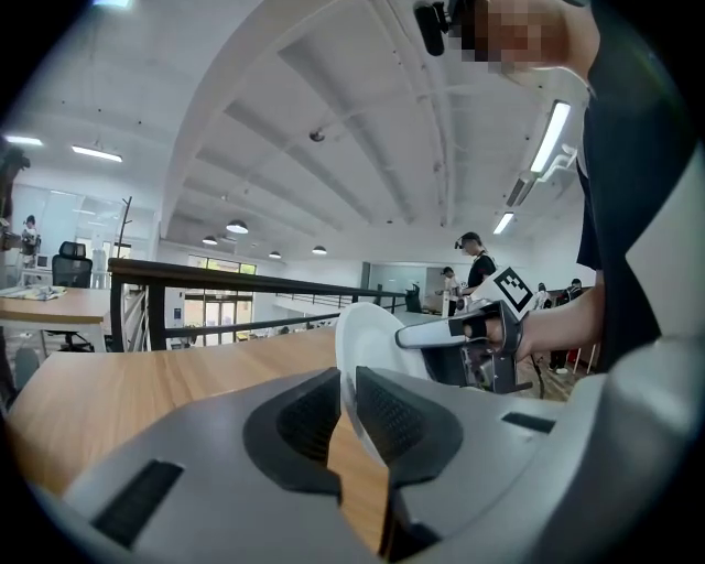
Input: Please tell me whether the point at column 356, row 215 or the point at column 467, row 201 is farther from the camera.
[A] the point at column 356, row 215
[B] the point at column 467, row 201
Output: A
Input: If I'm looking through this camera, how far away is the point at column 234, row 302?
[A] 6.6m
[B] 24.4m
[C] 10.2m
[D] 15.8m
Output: A
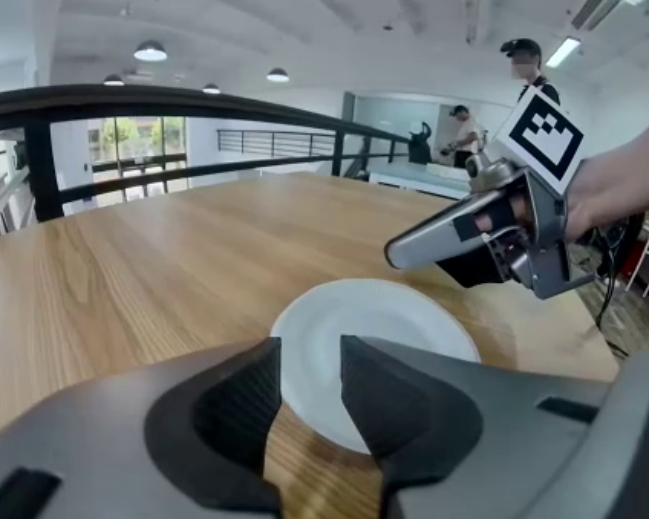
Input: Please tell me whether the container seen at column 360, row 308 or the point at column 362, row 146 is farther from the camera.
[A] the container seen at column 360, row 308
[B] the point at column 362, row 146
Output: B
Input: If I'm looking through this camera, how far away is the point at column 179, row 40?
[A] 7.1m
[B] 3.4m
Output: B
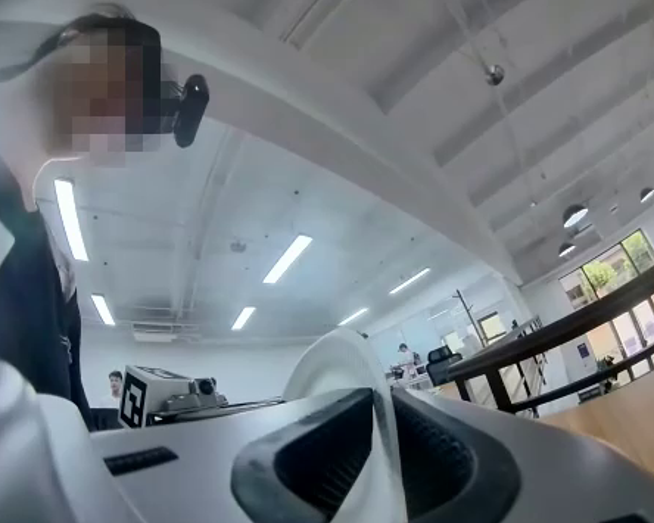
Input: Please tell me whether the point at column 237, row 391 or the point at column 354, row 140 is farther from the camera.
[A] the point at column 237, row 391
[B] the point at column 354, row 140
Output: A
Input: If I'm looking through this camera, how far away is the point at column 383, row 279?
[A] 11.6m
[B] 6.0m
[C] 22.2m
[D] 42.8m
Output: B
